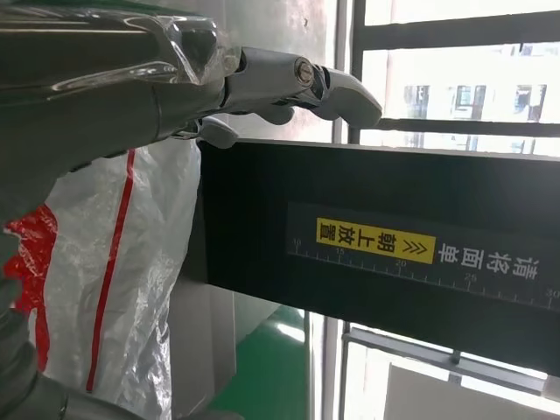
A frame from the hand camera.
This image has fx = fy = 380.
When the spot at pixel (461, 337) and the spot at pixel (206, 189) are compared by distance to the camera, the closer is the spot at pixel (461, 337).
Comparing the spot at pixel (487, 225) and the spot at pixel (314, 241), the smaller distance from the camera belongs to the spot at pixel (487, 225).
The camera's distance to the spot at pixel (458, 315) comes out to 11.1 inches.
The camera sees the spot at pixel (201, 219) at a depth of 15.0 inches.
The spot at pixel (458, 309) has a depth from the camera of 11.0 inches.
